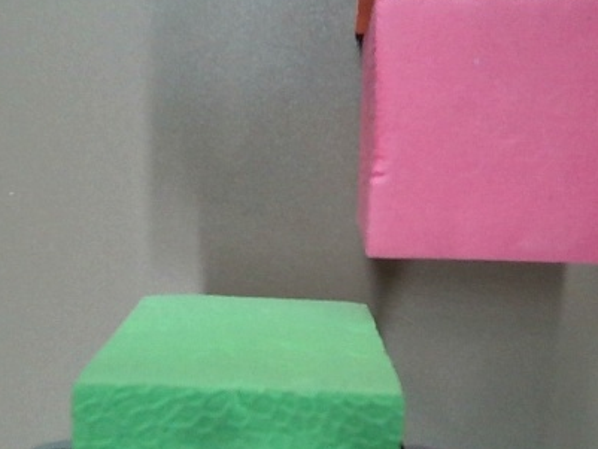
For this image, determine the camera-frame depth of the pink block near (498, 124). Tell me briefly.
Looks like 13 cm.
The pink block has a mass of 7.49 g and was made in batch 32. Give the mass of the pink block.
The pink block has a mass of 7.49 g.
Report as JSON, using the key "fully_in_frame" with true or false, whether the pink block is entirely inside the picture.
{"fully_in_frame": false}
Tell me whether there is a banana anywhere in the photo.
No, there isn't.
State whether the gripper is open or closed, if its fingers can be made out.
Can't tell; fingers not clearly visible.
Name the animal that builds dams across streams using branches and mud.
The beaver builds dams across streams using branches and mud.
